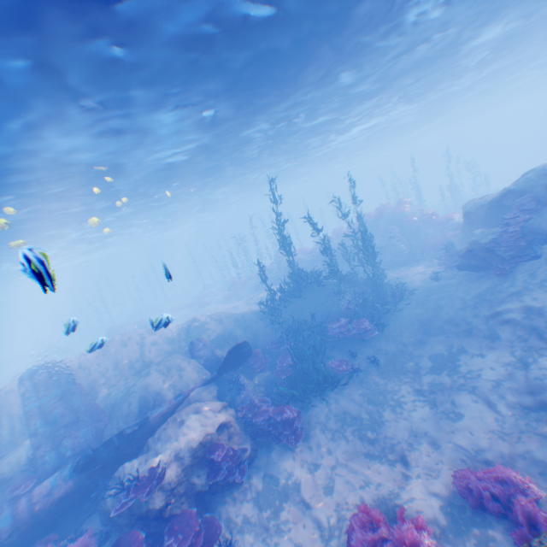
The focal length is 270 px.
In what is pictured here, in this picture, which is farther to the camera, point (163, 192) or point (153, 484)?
point (163, 192)

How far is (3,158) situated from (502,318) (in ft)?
67.5

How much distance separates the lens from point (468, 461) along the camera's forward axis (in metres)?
7.33

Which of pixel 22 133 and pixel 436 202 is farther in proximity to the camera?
pixel 436 202

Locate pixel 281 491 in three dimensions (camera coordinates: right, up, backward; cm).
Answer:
(26, -704, -885)

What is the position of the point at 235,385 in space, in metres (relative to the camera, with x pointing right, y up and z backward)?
(-1.69, -4.97, -12.18)

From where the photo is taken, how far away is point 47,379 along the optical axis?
12984mm

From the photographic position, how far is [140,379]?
12.5 meters

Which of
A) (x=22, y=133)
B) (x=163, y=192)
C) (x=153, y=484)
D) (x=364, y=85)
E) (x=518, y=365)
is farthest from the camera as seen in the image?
(x=163, y=192)

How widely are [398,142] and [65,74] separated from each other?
5494cm

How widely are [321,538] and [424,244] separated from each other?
19622mm

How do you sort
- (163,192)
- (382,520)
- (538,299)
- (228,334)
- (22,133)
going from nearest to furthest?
(382,520)
(538,299)
(22,133)
(228,334)
(163,192)

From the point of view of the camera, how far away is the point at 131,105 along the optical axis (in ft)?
35.9

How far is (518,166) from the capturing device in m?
60.3

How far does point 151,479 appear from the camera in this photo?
8.10 meters

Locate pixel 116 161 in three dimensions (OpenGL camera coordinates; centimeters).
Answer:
(-884, 634, -1542)

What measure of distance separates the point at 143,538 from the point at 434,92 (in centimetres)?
3577

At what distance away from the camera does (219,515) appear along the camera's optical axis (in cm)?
853

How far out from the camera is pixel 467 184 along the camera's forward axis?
6231 centimetres

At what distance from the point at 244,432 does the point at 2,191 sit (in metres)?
16.8

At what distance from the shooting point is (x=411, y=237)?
2266 centimetres

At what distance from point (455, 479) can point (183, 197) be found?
3097cm

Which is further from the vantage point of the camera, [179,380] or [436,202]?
[436,202]
